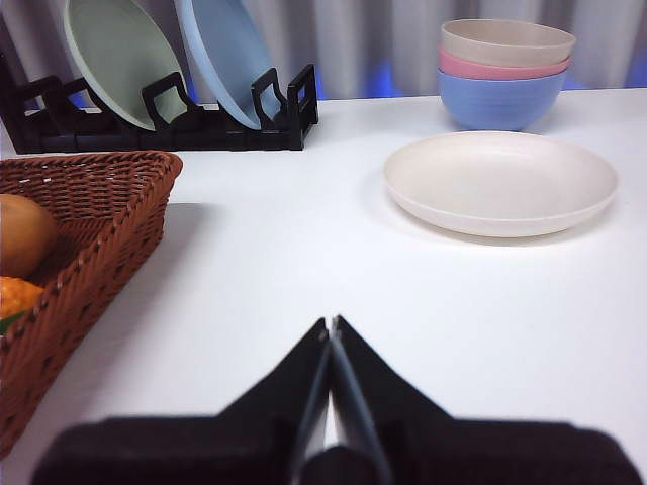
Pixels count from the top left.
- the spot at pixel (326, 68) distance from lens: 733 millimeters
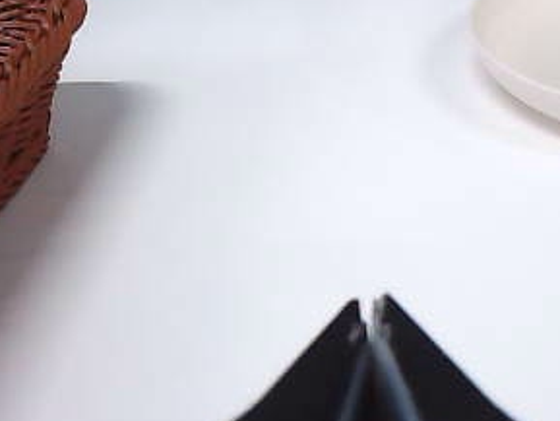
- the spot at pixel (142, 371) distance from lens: 289 millimeters
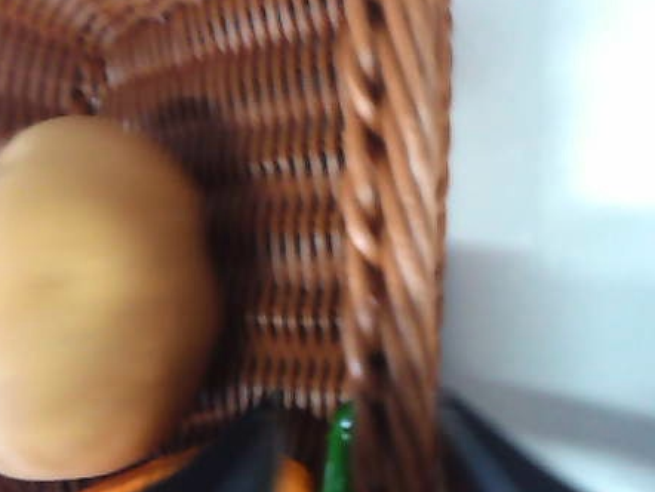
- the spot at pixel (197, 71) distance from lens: 212 millimeters
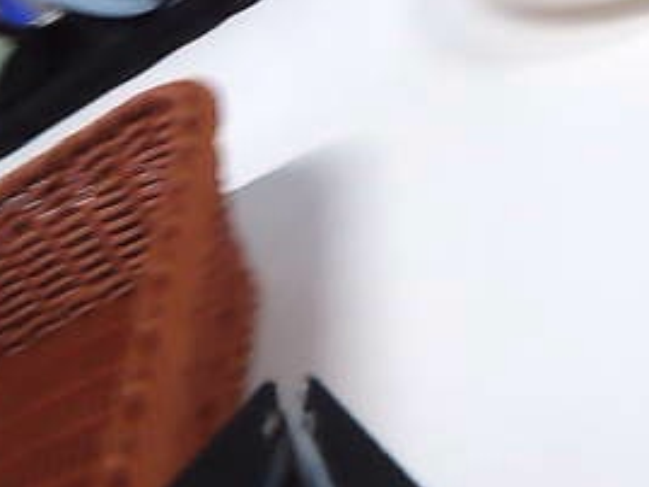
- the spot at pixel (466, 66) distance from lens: 398 millimeters
